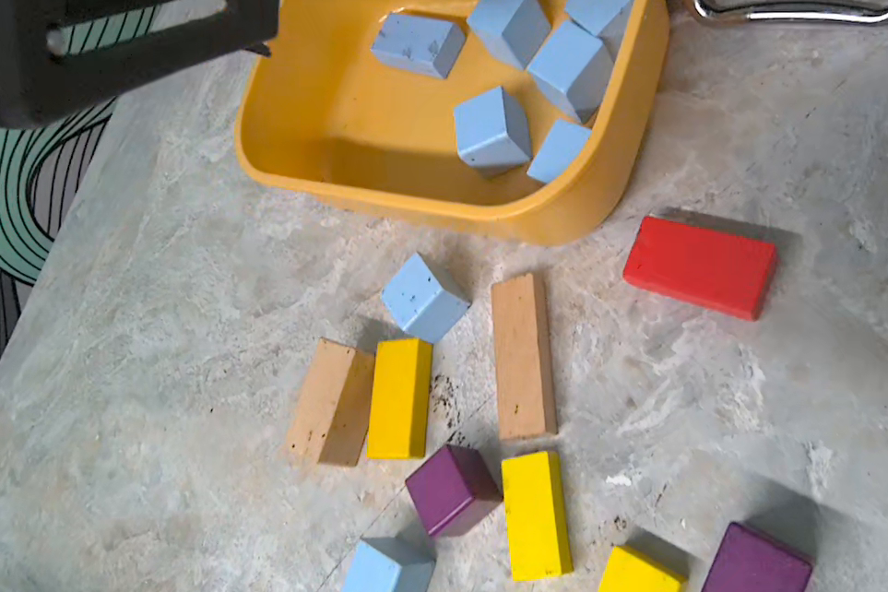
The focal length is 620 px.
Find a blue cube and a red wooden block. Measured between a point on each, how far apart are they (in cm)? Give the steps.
Blue cube: pixel (388, 568), depth ≈ 28.7 cm
Red wooden block: pixel (695, 265), depth ≈ 27.2 cm
Gap across the image ≈ 18.8 cm
Depth gap = 28.7 - 27.2 = 1.5 cm
Straight-line distance = √(gap across the image² + depth gap²) = √(18.8² + 1.5²) = 18.9 cm
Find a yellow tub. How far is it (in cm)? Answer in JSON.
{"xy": [345, 126], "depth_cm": 41.4}
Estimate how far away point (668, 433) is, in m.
0.274
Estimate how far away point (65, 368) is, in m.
0.499
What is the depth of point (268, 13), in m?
0.197
